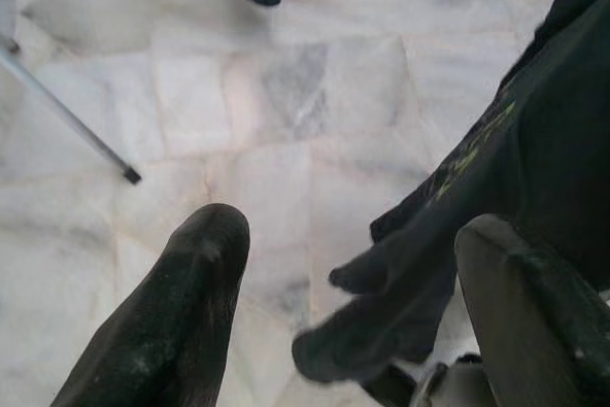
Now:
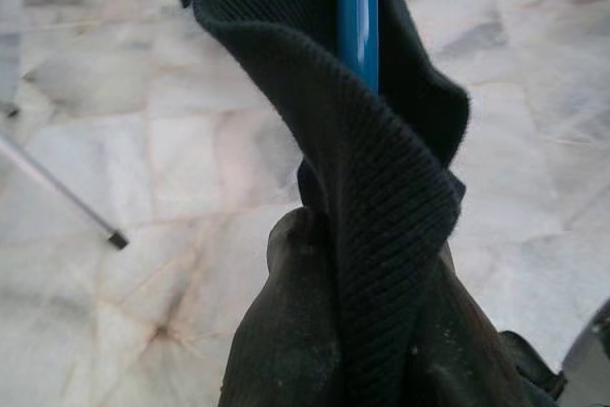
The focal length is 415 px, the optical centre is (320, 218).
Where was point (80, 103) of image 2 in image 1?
[83, 41]
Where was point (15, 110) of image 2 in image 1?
[16, 46]
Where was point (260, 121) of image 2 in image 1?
[266, 63]
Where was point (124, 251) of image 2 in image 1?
[138, 186]
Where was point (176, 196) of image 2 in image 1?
[186, 134]
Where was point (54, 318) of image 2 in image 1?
[75, 247]
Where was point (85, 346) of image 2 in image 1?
[107, 272]
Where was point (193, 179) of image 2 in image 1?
[201, 118]
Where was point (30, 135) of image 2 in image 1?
[34, 72]
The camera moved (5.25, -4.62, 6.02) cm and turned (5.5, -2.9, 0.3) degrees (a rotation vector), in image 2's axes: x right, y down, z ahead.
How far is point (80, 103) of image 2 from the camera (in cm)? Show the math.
Match in image 1: (83, 41)
Lens distortion: small
With the camera's turn undone = (83, 41) rotated by (-5.5, 2.9, -0.3) degrees = (117, 91)
Disparity in x = 117 - 80 = 37 px
Pixels from centre = 117 - 320 = -203 px
Depth = (focal length * move right - pixels from centre * move ahead) / disparity = (415 * 5.25 - (-203) * 6.02) / 37 = (2178.75 - (-1222.06)) / 37 = 3400.81 / 37 = 91.9 cm
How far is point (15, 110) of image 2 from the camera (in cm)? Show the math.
Match in image 1: (16, 46)
Lens distortion: small
With the camera's turn undone = (16, 46) rotated by (-5.5, 2.9, -0.3) degrees = (56, 97)
Disparity in x = 56 - 15 = 41 px
Pixels from centre = 56 - 320 = -264 px
Depth = (focal length * move right - pixels from centre * move ahead) / disparity = (415 * 5.25 - (-264) * 6.02) / 41 = (2178.75 - (-1589.28)) / 41 = 3768.03 / 41 = 91.9 cm
